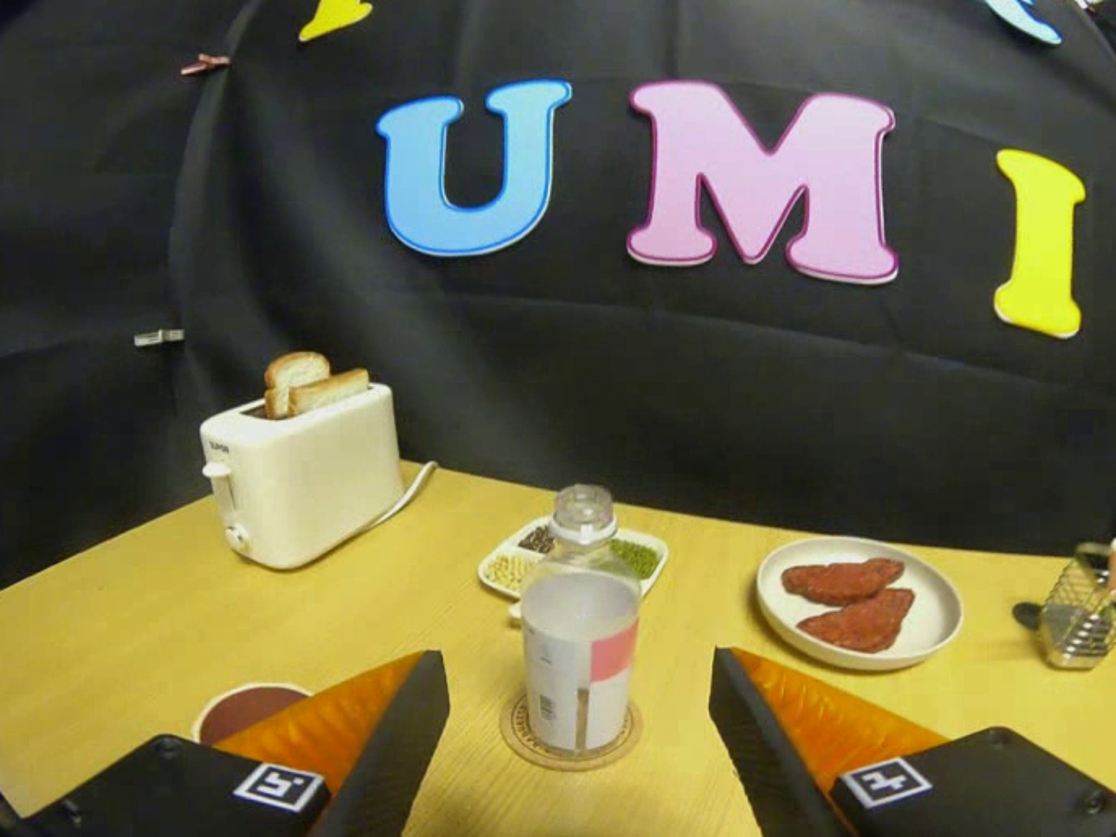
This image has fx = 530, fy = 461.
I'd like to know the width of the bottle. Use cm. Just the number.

5.4

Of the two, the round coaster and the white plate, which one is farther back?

white plate

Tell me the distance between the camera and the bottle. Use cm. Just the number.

22.5

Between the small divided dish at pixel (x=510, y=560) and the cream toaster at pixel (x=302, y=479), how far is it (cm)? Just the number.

22.2

